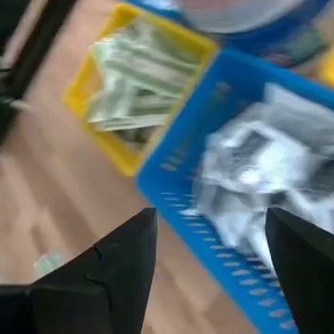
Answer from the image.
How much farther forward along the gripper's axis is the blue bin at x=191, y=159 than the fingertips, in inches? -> 4.8in
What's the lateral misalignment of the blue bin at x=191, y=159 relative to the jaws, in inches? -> 0.3in to the left
